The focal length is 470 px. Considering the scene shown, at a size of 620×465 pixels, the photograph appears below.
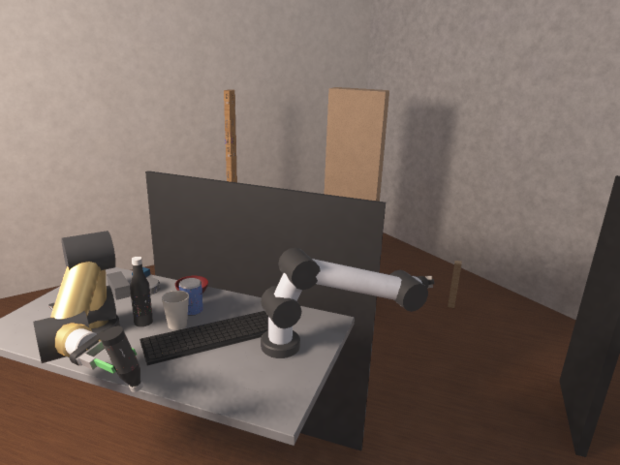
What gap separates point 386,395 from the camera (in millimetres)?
2657

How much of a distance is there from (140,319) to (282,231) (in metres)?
0.714

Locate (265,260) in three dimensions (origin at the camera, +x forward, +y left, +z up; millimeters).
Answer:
(2100, 196, -123)

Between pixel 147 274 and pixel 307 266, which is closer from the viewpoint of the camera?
pixel 307 266

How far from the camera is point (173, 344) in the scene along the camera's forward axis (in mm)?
1426

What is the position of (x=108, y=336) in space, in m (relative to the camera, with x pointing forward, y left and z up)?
(1.018, 0.433, -0.224)

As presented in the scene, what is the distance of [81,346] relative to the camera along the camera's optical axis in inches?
44.13

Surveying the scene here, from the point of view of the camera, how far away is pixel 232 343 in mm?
1461

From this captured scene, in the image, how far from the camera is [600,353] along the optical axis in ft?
7.148

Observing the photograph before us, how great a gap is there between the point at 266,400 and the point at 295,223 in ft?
2.926

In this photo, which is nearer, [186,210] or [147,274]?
[147,274]

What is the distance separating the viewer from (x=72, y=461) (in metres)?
2.172

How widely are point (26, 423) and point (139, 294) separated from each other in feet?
4.814

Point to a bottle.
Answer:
(140,295)

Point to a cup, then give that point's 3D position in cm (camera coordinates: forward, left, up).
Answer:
[176,309], at (149.1, 42.0, -24.3)

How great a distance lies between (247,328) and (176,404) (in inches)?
13.86

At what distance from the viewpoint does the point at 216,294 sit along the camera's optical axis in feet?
5.765

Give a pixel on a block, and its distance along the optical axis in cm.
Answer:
(118, 285), 169.7 cm

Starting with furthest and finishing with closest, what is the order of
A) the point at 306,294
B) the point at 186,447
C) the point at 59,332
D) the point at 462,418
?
the point at 462,418 → the point at 186,447 → the point at 306,294 → the point at 59,332

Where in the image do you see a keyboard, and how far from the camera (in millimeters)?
(203, 337), 1469 millimeters

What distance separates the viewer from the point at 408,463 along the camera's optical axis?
2.224m
